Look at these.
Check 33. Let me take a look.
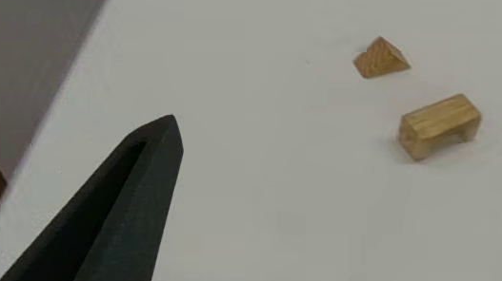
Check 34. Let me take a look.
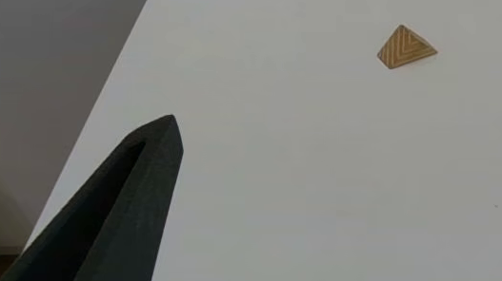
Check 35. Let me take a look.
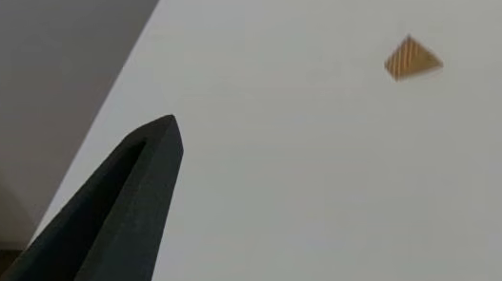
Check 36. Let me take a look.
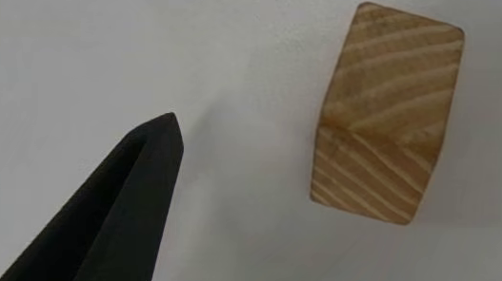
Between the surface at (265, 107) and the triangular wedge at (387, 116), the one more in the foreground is the triangular wedge at (387, 116).
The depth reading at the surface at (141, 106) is 6 in.
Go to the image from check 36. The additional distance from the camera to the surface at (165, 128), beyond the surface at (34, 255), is 1 in.
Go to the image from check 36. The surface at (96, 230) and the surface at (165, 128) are 1 in apart.
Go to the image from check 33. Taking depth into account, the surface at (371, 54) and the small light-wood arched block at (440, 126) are 4 in apart.
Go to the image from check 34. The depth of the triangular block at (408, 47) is 20 in.
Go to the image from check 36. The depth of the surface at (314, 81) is 6 in.
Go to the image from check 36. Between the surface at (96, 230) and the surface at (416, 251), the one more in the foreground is the surface at (96, 230).
